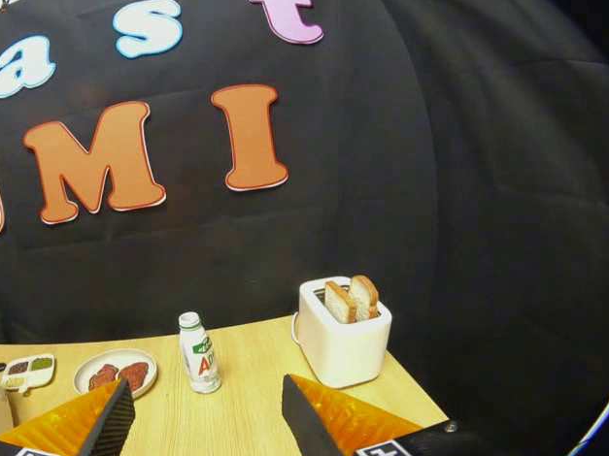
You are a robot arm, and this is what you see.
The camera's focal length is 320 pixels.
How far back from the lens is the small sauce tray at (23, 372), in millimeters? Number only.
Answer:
421
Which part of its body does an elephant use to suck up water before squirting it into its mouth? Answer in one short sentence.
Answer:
An elephant uses its trunk.
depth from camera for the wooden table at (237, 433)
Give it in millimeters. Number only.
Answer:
368
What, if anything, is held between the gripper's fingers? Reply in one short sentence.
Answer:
The gripper isn't holding anything.
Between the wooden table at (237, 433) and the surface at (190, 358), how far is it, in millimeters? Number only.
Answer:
165
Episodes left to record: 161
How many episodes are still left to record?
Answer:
161 episodes
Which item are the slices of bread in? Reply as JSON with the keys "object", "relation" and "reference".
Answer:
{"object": "slices of bread", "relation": "in", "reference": "white toaster"}
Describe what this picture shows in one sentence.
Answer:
A gripper with orange fingers faces a light wooden table set with a toaster, a white bottle, a plate of food and a small divided tray, in front of a black backdrop with large colourful letters.
